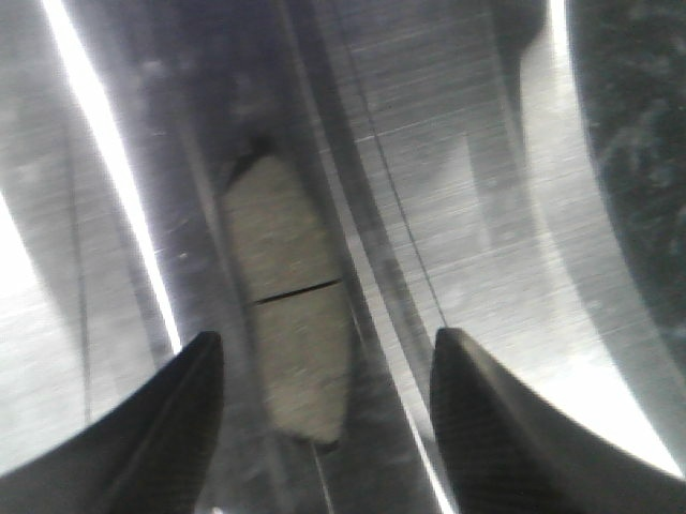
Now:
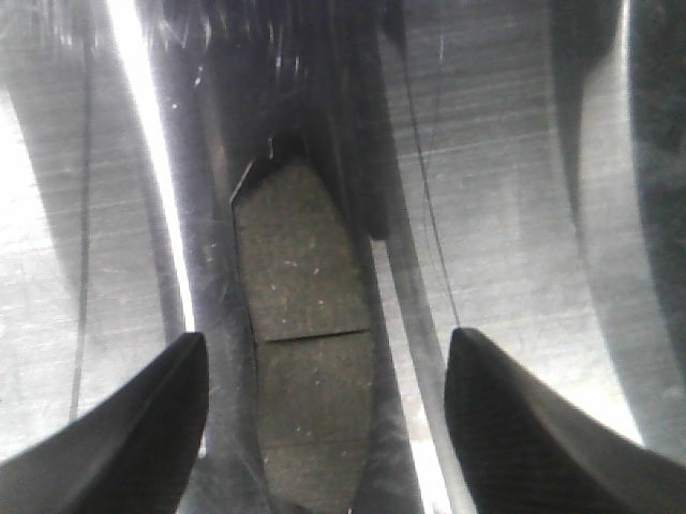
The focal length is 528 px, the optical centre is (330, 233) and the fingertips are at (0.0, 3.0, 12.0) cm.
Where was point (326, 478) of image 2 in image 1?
[317, 410]
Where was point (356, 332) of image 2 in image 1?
[330, 283]
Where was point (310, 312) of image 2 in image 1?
[290, 272]
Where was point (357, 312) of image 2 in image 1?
[329, 267]
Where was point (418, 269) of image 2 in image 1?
[381, 228]
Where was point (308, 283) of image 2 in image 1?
[285, 248]
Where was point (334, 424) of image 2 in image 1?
[320, 361]
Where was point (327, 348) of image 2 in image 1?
[307, 300]
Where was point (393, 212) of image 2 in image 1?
[355, 184]
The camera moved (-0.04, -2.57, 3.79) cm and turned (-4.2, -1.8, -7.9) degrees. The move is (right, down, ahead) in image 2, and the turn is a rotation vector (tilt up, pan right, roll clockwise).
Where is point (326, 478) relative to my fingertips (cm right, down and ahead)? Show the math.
Same point in image 1: (317, 410)
Lens distortion: small
With the camera's turn undone = (317, 410) rotated by (4.2, 1.8, 7.9) degrees = (313, 366)
Shift in y = 366 − 478 = -112 px
Pixels from centre = 366 − 233 = 133 px
Depth = (focal length × move down − pixels from centre × move ahead) ÷ shift = (528 × (-2.57) − 133 × 3.79) ÷ (-112) = (-1356.96 − 504.07) ÷ (-112) = -1861.03 ÷ (-112) = 16.6 cm
Right of the camera = (x − centre x) × depth ÷ focal length = (326 − 330) × 16.6 ÷ 528 = -0.1 cm
Down from the camera = (y − centre y) × depth ÷ focal length = (478 − 233) × 16.6 ÷ 528 = 7.7 cm
Offset = (right, down, depth) − fingertips = (-0.1, 7.7, 16.6) − (0.0, 3.0, 12.0) = (-0.1, 4.7, 4.6) cm
Between the fingers? no
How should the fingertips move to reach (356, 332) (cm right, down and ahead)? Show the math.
Same point in image 1: (330, 283)
Lens distortion: small
With the camera's turn undone = (330, 283) rotated by (4.2, 1.8, 7.9) degrees = (342, 245)
Shift in y = 245 − 332 = -87 px
Pixels from centre = 245 − 233 = 12 px
Depth = (focal length × move down − pixels from centre × move ahead) ÷ shift = (528 × (-2.57) − 12 × 3.79) ÷ (-87) = (-1356.96 − 45.48) ÷ (-87) = -1402.44 ÷ (-87) = 16.1 cm
Right of the camera = (x − centre x) × depth ÷ focal length = (356 − 330) × 16.1 ÷ 528 = 0.8 cm
Down from the camera = (y − centre y) × depth ÷ focal length = (332 − 233) × 16.1 ÷ 528 = 3.0 cm
Offset = (right, down, depth) − fingertips = (0.8, 3.0, 16.1) − (0.0, 3.0, 12.0) = (0.8, 0.0, 4.1) cm
Between the fingers? no
